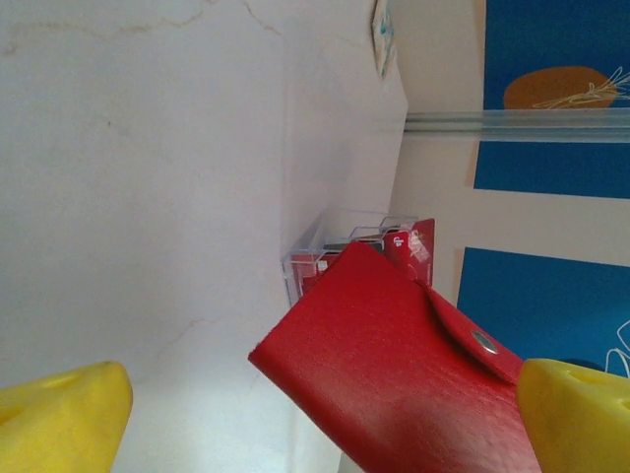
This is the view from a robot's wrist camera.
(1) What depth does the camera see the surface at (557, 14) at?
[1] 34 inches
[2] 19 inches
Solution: 2
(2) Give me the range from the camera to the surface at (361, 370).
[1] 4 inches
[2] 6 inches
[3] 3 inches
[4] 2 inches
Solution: 1
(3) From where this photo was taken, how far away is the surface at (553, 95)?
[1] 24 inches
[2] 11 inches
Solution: 1
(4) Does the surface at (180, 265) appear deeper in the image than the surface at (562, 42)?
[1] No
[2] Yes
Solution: 1
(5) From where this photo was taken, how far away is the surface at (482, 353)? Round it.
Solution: 5 inches
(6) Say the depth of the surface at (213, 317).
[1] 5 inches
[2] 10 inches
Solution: 2
